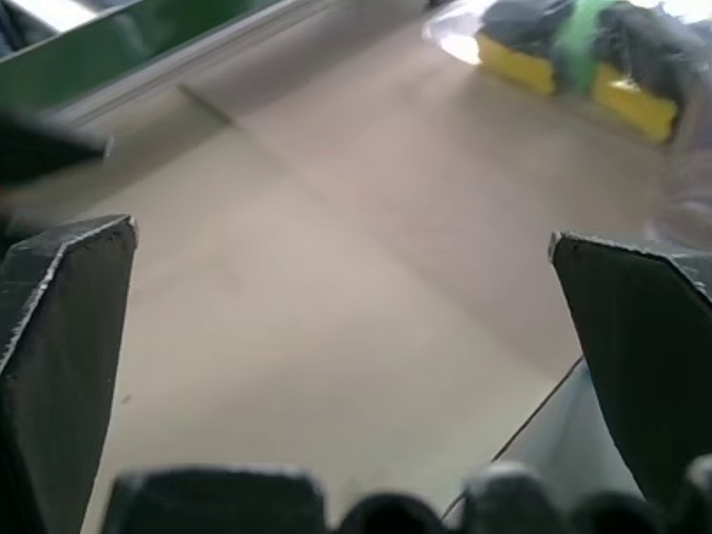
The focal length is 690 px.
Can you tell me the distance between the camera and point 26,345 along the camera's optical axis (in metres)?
0.062

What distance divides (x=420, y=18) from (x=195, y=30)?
222 mm

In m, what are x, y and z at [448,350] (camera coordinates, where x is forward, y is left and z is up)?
(0.358, -0.047, -0.042)

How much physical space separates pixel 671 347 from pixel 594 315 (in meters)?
0.017

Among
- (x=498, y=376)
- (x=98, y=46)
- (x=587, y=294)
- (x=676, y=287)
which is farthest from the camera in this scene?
(x=98, y=46)

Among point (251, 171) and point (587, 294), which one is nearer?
point (587, 294)

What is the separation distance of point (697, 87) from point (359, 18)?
33.8 centimetres

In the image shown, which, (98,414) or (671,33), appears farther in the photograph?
(671,33)

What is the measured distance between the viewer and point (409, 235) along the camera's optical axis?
1.363ft

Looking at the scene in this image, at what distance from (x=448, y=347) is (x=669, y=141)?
222 mm

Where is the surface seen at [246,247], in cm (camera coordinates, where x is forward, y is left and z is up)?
(41.1, 6.5, 1.2)

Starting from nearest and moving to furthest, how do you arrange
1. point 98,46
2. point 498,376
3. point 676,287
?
point 676,287, point 498,376, point 98,46

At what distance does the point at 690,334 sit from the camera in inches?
2.92

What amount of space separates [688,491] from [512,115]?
1.512 feet

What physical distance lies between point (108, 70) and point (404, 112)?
8.21 inches

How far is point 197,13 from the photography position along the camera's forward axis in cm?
46.1

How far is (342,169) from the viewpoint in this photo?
458 mm

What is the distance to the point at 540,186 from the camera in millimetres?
439

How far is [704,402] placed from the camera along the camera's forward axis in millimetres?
73

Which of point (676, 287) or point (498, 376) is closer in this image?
point (676, 287)

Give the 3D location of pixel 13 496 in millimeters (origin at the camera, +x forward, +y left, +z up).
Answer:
(61, 31, -21)

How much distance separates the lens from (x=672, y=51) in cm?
41.0

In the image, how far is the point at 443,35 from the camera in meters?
0.528
